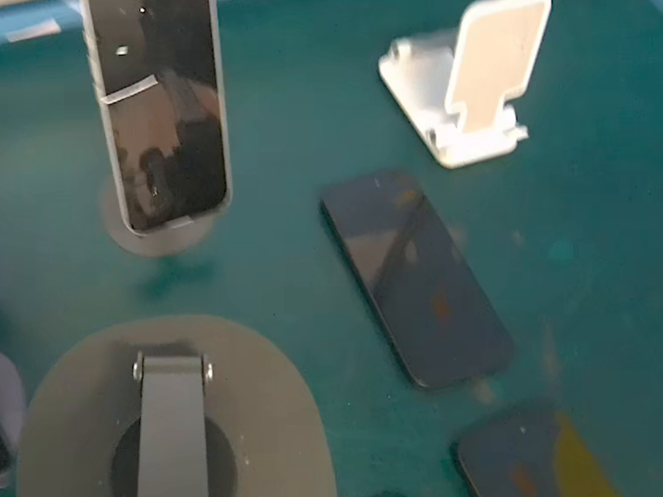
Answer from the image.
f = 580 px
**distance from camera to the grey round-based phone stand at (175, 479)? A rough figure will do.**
I'd say 4 in.

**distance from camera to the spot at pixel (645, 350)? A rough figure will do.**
I'd say 17 in.

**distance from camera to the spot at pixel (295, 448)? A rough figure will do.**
I'd say 6 in.

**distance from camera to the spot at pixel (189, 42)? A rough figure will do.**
I'd say 12 in.

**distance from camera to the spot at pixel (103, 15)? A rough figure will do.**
I'd say 11 in.

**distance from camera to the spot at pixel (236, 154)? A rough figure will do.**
I'd say 17 in.

